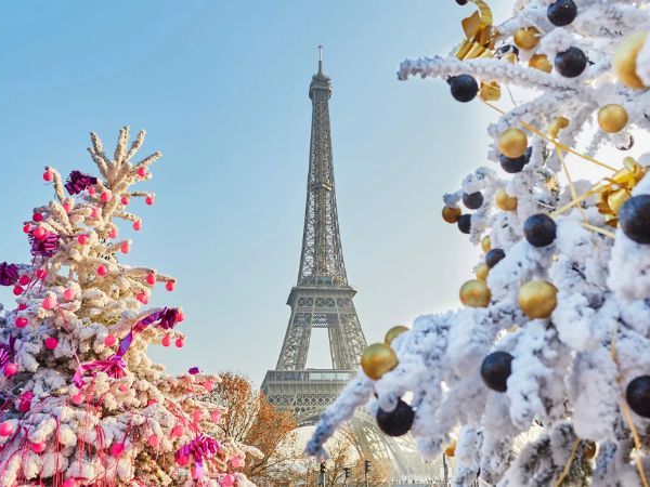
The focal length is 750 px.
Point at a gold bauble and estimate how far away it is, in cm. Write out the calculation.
Location: (628, 60)
Endpoints: (626, 86), (632, 34)
Size in pixels = √((632 − 626)² + (86 − 34)²) = 52 px
Physical size ≈ 6.9 cm
Distance = focal length × physical size ÷ size in pixels = 750 × 6.9 ÷ 52 = 99.5 cm
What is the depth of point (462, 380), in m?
1.166
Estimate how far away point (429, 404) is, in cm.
111.2
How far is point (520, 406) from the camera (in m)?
0.998
